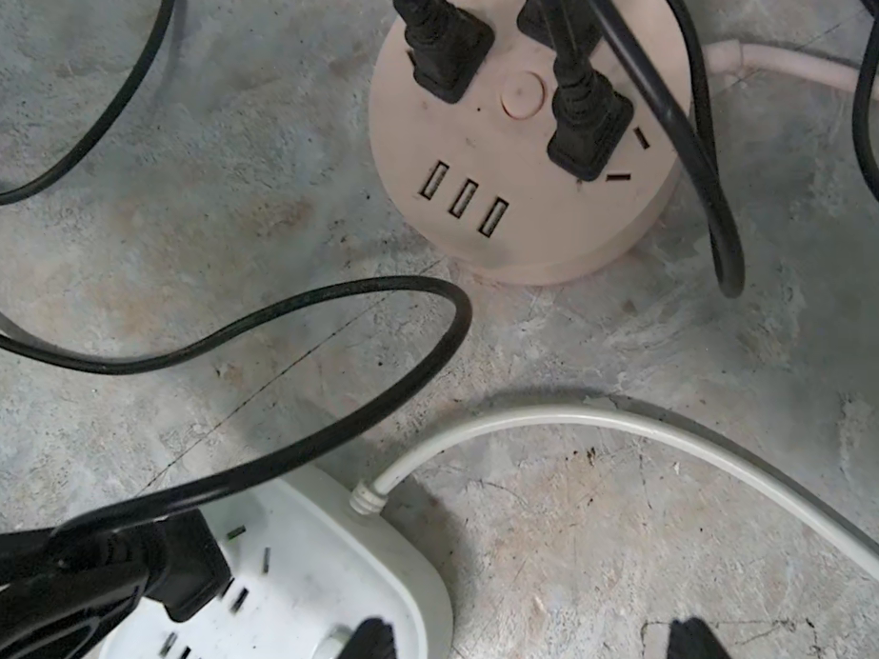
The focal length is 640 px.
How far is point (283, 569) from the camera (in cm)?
20.3
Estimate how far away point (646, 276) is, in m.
0.225
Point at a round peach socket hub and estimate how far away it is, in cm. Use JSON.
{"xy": [474, 182], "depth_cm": 21.1}
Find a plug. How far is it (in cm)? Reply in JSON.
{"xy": [449, 39], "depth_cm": 19.5}
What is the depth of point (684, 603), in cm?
20.8
